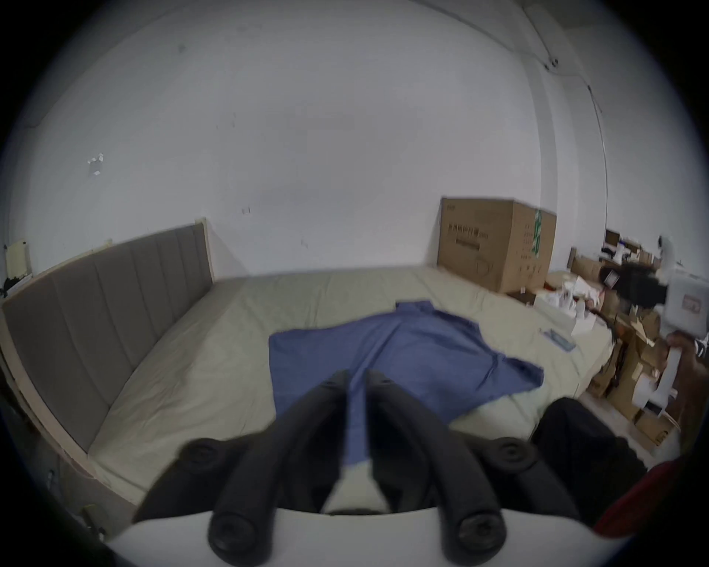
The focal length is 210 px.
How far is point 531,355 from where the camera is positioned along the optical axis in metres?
0.465

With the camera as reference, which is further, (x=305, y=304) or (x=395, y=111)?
(x=395, y=111)

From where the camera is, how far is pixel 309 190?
3.601 ft

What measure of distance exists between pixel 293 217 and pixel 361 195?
0.421 m

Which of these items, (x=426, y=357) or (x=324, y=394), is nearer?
(x=324, y=394)

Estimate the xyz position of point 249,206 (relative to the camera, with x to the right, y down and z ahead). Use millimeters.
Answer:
(-594, -438, 1038)

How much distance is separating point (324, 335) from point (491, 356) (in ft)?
1.574

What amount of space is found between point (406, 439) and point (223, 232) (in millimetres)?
1301

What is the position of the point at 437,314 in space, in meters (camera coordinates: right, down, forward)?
(0.292, 0.105, 0.700)

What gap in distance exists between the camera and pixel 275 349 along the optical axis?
0.518m

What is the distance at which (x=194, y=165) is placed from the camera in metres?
0.852

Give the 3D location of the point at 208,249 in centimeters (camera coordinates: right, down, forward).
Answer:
(-84.1, -20.0, 100.6)

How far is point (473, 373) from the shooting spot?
16.99 inches

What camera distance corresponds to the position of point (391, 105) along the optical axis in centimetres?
100.6

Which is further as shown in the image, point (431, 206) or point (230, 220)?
point (431, 206)

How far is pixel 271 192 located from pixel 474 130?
5.087 feet

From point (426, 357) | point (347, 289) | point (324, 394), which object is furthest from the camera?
point (347, 289)

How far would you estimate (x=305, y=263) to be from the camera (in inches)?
48.76

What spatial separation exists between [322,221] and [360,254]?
314 millimetres

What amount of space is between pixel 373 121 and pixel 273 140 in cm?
60.0

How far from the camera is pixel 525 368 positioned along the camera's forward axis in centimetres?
41.4

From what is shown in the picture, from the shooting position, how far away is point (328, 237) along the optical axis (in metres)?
1.219

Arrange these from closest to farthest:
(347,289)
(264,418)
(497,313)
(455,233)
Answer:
1. (264,418)
2. (497,313)
3. (347,289)
4. (455,233)
